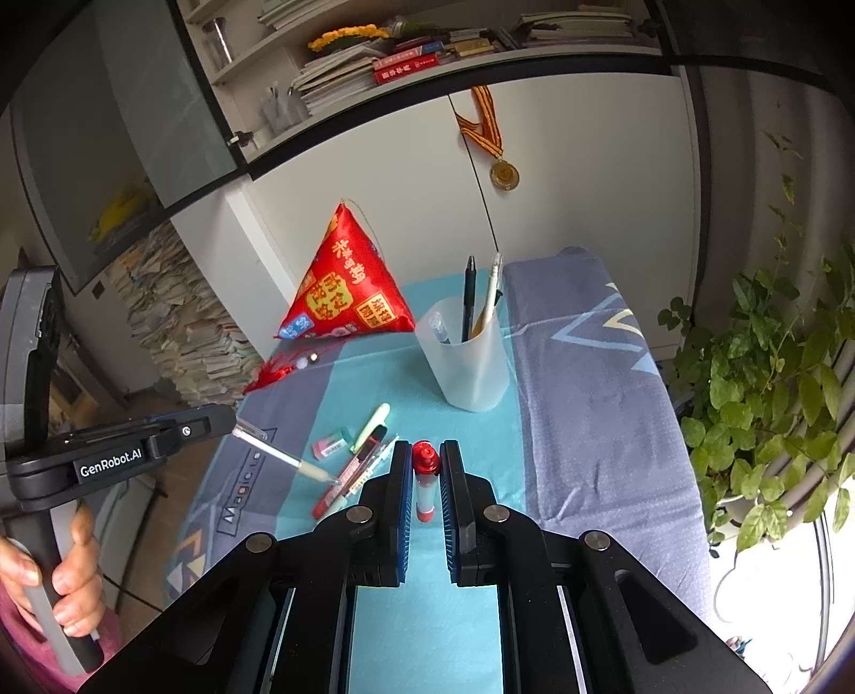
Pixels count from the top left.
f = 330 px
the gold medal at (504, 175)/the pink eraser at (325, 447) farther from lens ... gold medal
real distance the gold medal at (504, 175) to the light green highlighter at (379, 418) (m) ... 0.533
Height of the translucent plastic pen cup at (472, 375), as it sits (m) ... 0.092
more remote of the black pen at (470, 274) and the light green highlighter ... light green highlighter
